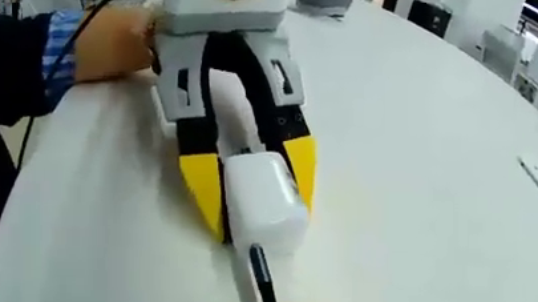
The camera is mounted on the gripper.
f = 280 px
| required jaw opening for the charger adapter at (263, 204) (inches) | 1.5 |
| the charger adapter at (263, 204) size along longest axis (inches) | 2.1 |
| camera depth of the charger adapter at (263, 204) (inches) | 5.2 |
